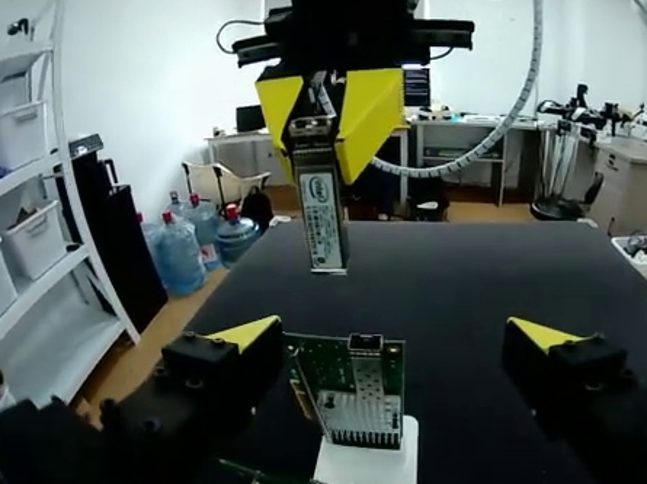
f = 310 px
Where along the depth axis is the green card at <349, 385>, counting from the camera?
That's 161mm.

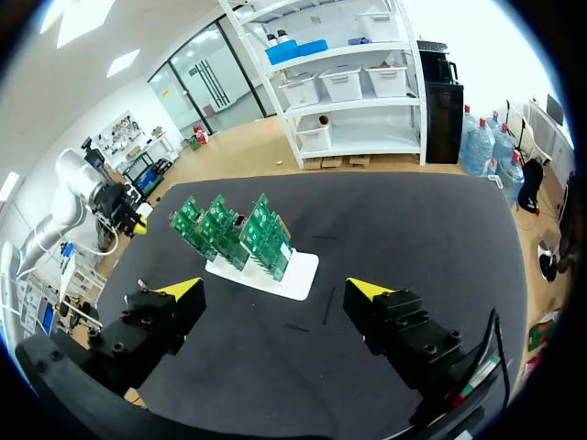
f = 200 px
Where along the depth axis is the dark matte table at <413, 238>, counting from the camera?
That's 257mm.

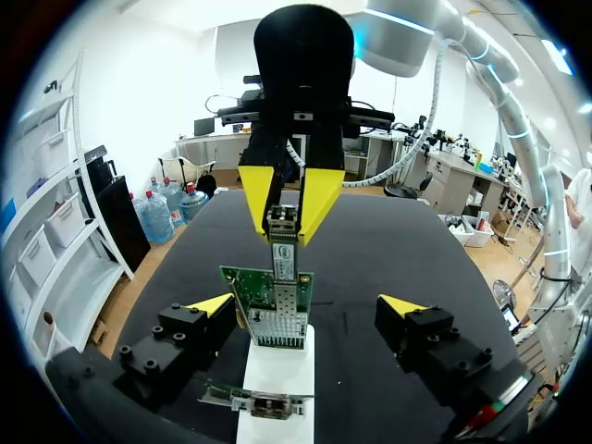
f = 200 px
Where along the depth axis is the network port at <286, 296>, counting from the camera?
That's 138mm.

